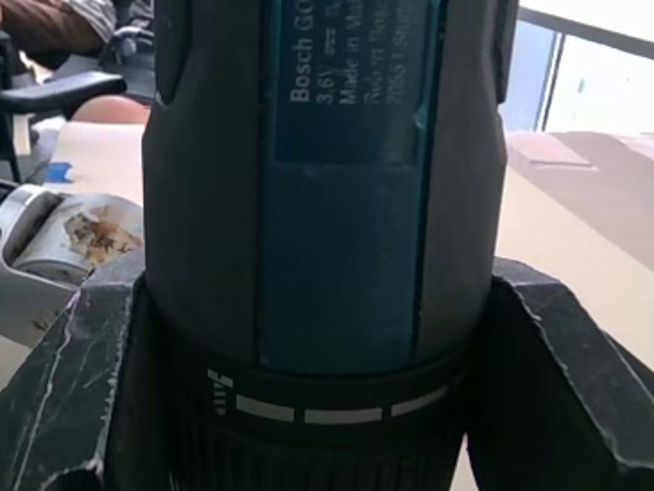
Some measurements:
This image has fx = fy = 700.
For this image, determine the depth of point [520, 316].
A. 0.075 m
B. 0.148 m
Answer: A
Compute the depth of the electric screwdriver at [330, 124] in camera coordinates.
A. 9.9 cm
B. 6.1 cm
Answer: B
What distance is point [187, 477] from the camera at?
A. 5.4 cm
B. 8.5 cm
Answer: B
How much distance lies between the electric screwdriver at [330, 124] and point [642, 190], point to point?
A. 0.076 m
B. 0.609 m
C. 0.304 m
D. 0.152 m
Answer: B
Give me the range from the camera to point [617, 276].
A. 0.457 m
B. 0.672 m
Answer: A
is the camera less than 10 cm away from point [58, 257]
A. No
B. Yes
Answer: A
